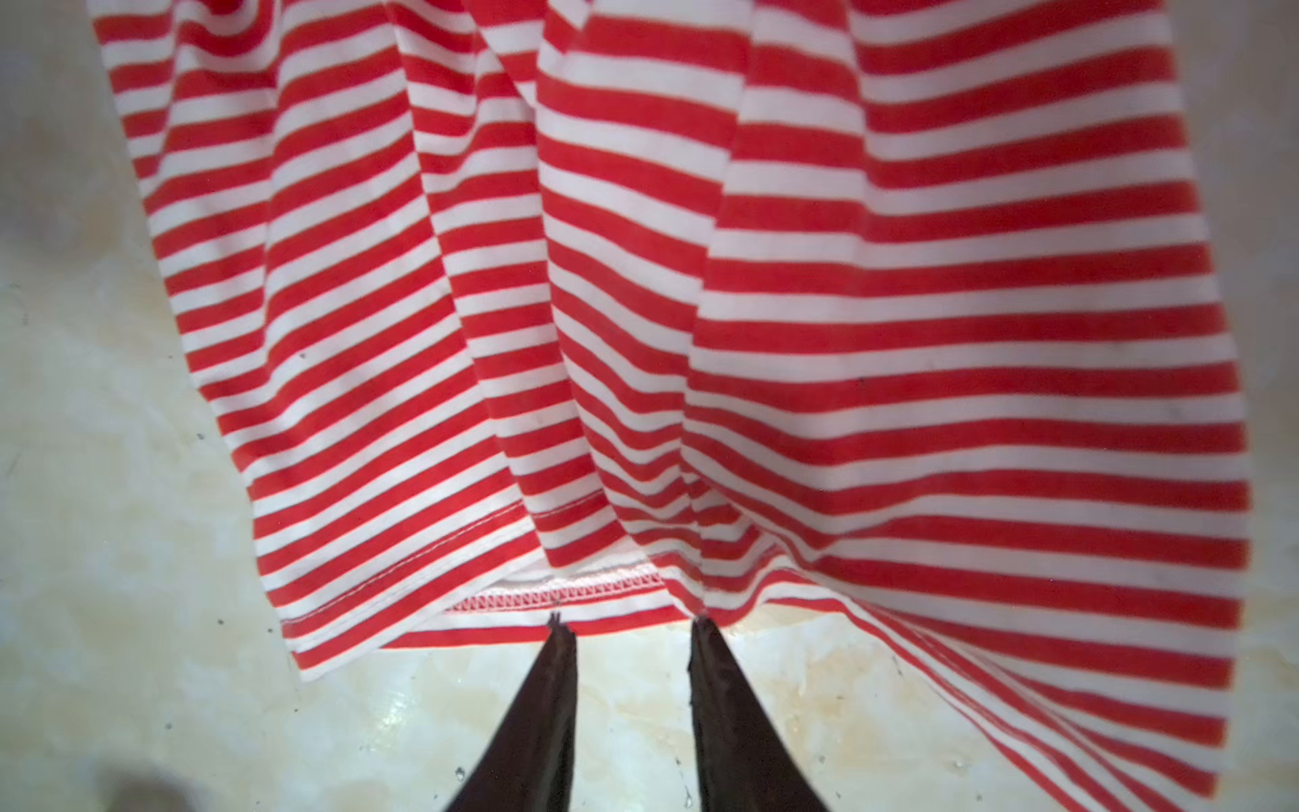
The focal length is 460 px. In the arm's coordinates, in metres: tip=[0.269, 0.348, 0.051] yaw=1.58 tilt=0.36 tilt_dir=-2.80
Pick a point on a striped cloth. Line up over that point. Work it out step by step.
Striped cloth: at (670, 308)
Spot straight below the gripper: (644, 560)
Error right in the image ≈ 0.008 m
Error up in the image ≈ 0.065 m
Image right, in the arm's axes = (cos(yaw), sin(yaw)) = (cos(1.58), sin(1.58)) = (-0.009, 1.000)
Image up, in the arm's axes = (-sin(yaw), cos(yaw)) = (-1.000, -0.009)
Move = error right × image right + error up × image up = 0.008 × (-0.009, 1.000) + 0.065 × (-1.000, -0.009) = (-0.065, 0.007) m
Target = tip + move = (0.269, 0.348) + (-0.065, 0.007) = (0.204, 0.355) m
Length of the move = √((-0.065)² + 0.007²) = 0.065 m
Lined up to begin with (within 0.02 m)? 0.065 ≥ 0.02, so no
